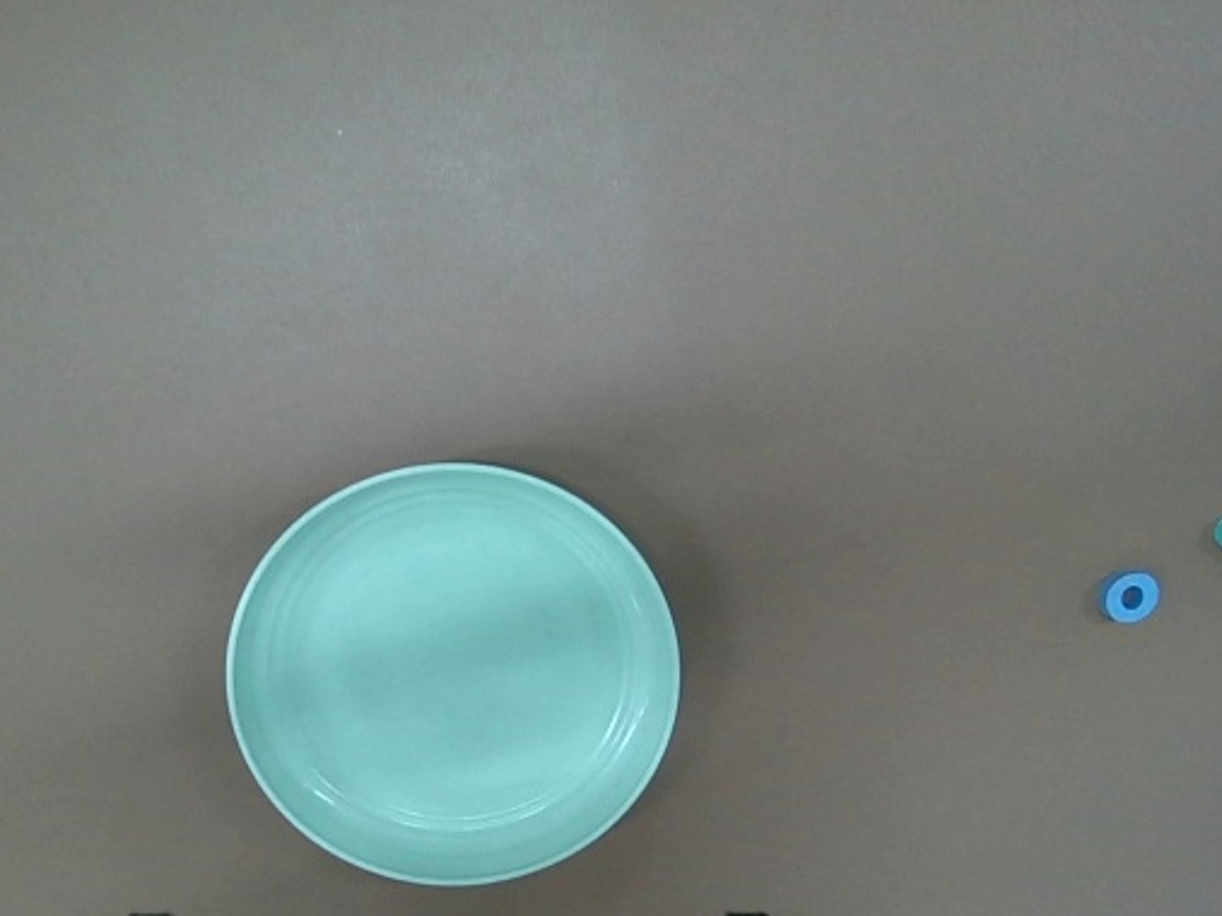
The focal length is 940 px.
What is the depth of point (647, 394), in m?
0.404
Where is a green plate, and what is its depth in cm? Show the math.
Location: (451, 656)
Opposite edges: (227, 673), (678, 673)
Size in the image = 678 − 227 = 451 px
Actual size ≈ 19.7 cm
Depth = focal length × actual size ÷ size in the image = 940 × 19.7 ÷ 451 = 41.1 cm
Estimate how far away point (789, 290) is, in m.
0.395
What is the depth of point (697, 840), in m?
0.464
